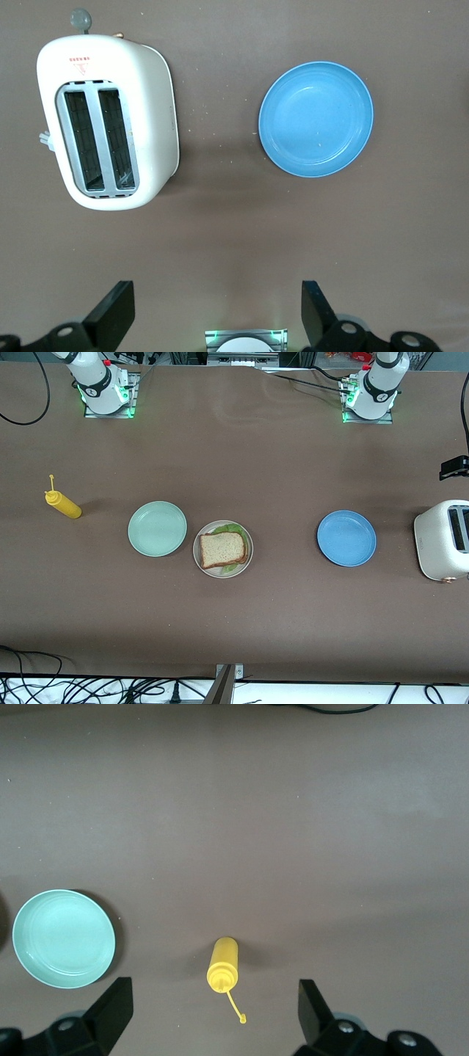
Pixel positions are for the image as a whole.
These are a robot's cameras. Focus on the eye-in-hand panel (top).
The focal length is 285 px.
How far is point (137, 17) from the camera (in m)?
0.455
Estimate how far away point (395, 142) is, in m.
0.524
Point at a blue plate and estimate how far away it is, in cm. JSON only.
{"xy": [315, 118], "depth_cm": 50.6}
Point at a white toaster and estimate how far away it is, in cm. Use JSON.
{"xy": [110, 121], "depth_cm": 37.4}
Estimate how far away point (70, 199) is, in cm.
55.6
